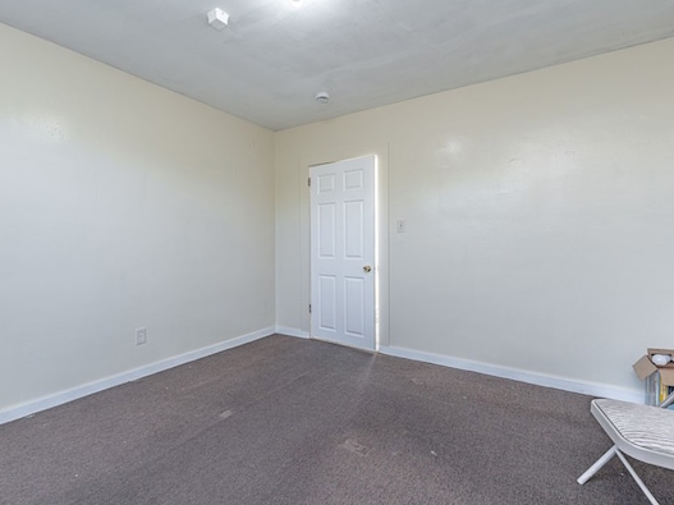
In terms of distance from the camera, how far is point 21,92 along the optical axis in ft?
7.34

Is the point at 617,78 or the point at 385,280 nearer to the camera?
the point at 617,78

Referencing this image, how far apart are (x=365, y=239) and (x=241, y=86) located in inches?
75.5

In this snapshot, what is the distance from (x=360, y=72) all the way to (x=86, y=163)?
228cm

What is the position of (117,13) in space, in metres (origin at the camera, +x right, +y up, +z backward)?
(-1.36, 1.47, -2.08)

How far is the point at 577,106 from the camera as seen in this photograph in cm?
279

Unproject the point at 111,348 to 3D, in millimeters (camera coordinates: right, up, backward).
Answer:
(-1844, -785, -2746)

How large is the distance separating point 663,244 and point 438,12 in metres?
2.24

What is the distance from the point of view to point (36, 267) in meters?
2.31

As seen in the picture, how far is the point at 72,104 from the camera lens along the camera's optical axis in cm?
249

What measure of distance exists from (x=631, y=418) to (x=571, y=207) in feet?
5.80

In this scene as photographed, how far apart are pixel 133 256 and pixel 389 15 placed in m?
2.66

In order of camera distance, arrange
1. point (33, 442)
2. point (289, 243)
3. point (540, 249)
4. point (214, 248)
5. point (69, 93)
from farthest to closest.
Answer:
point (289, 243) → point (214, 248) → point (540, 249) → point (69, 93) → point (33, 442)

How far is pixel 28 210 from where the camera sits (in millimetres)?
2273

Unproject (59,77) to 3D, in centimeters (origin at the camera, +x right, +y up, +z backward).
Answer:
(-201, 126, -241)

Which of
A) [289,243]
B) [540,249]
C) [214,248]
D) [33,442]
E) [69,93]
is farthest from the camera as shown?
[289,243]

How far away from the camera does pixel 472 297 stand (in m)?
3.24

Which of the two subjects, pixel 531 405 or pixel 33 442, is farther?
pixel 531 405

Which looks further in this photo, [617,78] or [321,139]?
[321,139]

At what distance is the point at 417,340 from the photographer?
3510 mm

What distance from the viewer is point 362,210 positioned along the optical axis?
3779mm

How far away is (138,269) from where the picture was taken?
2.93 metres

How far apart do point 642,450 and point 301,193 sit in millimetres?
3608
